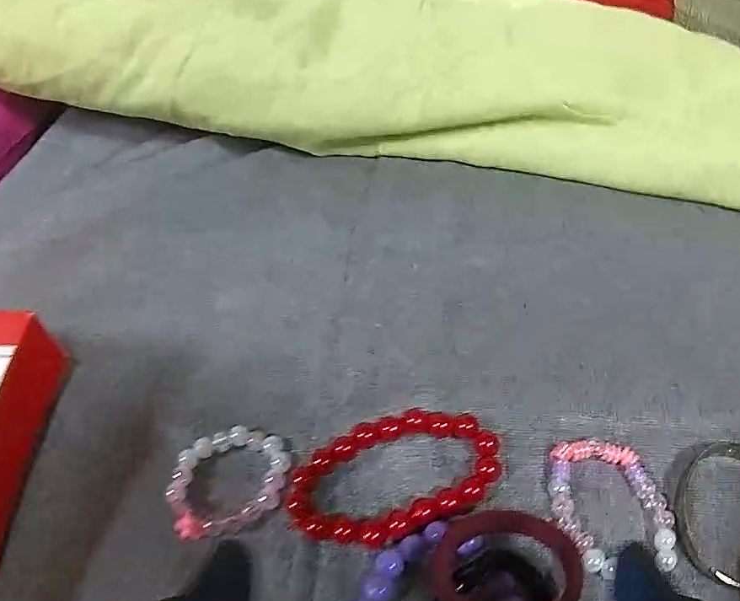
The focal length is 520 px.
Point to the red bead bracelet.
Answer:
[394,486]

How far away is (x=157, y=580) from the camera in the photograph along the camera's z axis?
0.472ft

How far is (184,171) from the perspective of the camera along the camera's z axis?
12.85 inches

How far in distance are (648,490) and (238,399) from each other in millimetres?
161

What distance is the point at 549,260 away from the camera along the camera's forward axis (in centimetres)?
25.4

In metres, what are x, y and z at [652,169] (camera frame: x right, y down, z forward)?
(0.185, -0.098, 0.307)

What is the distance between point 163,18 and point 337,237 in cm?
20.5

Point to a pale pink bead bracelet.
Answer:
[229, 492]

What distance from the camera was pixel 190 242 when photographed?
0.271 meters

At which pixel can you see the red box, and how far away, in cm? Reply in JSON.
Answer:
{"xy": [32, 420], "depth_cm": 17.3}

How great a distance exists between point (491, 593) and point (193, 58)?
33.4cm

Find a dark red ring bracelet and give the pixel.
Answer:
(504, 575)

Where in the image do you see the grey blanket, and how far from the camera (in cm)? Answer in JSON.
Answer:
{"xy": [429, 303], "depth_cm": 23.1}

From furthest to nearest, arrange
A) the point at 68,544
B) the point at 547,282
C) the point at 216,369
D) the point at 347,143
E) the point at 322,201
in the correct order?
1. the point at 347,143
2. the point at 322,201
3. the point at 547,282
4. the point at 216,369
5. the point at 68,544

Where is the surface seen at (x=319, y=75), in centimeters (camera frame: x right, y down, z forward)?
(-3.4, -14.3, 30.5)

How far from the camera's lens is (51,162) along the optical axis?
350 millimetres

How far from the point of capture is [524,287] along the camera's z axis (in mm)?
239

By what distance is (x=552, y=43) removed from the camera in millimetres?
329

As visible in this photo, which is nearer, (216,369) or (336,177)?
(216,369)

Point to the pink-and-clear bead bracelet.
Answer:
(605, 505)

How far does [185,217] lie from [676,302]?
0.272m

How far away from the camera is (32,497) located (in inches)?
6.46

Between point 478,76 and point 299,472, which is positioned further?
point 478,76
